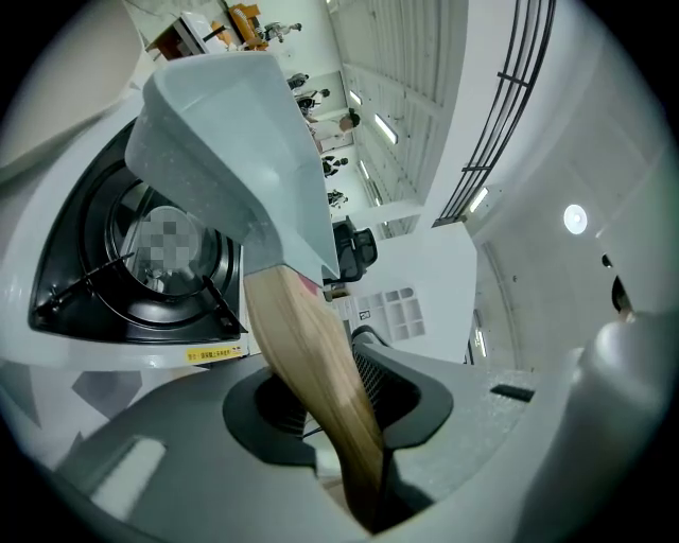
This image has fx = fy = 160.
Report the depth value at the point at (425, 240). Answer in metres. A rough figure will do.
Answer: Close to 3.23 metres.
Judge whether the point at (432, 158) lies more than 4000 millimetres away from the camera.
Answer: No.
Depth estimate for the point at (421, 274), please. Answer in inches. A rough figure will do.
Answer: 118 inches from the camera.
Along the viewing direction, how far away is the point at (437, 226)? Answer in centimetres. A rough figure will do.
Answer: Around 331 centimetres.
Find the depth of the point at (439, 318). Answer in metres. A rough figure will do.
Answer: 2.70 metres, roughly.
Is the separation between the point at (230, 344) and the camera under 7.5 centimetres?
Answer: No.
